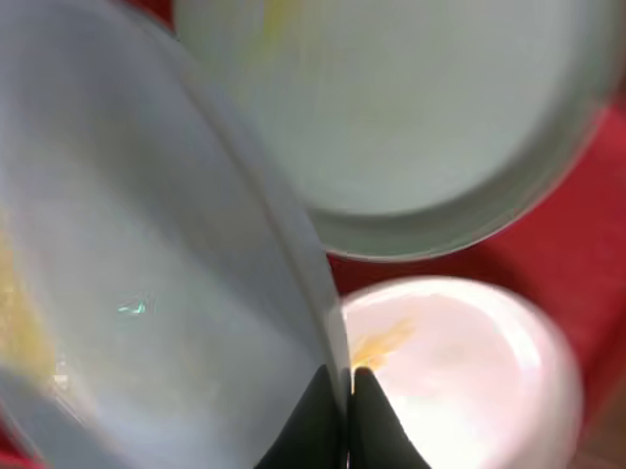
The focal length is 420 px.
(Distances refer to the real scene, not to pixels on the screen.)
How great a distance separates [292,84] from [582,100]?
0.157m

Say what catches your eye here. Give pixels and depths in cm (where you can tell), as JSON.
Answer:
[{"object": "pale blue plate", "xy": [101, 262]}, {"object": "white plate", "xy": [451, 365], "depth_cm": 24.9}, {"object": "pale mint green plate", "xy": [412, 119], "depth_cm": 21.4}]

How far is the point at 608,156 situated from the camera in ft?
0.790

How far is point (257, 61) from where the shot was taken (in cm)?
19.9

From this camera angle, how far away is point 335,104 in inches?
8.25

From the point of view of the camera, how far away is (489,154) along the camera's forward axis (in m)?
0.221

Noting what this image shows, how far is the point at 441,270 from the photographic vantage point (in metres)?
0.241

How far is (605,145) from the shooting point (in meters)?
0.238

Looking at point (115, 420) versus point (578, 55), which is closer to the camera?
point (115, 420)

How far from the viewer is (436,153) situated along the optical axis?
0.220 m

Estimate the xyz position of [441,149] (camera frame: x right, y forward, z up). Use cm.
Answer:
(6.8, 22.0, 4.5)

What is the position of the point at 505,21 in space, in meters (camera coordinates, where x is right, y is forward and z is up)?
(0.094, 0.197, 0.104)

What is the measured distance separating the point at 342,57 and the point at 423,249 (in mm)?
107

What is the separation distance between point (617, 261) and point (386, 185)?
16.8 centimetres

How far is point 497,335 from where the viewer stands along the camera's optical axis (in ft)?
0.814

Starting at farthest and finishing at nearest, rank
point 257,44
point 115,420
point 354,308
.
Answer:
point 354,308 → point 257,44 → point 115,420

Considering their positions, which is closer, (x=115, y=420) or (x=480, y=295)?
(x=115, y=420)

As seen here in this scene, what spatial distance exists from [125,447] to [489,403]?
21.4 cm
